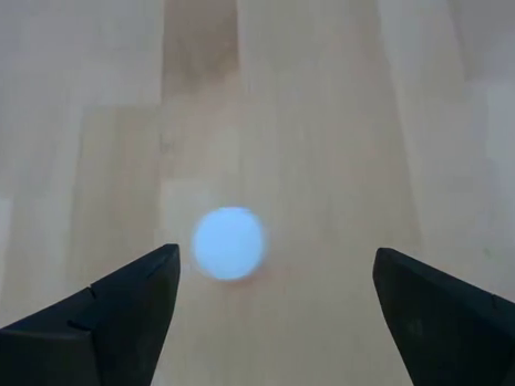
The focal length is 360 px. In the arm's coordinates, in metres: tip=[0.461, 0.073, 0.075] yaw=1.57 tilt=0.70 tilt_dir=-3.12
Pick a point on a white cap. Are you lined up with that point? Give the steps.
White cap: pixel (228, 242)
Going straight down, the gripper lands at: (269, 291)
Error right in the image ≈ -0.017 m
Error up in the image ≈ 0.010 m
Image right, in the arm's axes = (cos(yaw), sin(yaw)) = (cos(1.57), sin(1.57)) = (0.001, 1.000)
Image up, in the arm's axes = (-sin(yaw), cos(yaw)) = (-1.000, 0.001)
Move = error right · image right + error up · image up = -0.017 · (0.001, 1.000) + 0.010 · (-1.000, 0.001) = (-0.010, -0.017) m
Goal = tip + move = (0.461, 0.073) + (-0.010, -0.017) = (0.451, 0.056) m
Distance to move = √((-0.010)² + (-0.017)²) = 0.01972 m
Lined up (within 0.02 m)? 0.01972 < 0.02, so yes
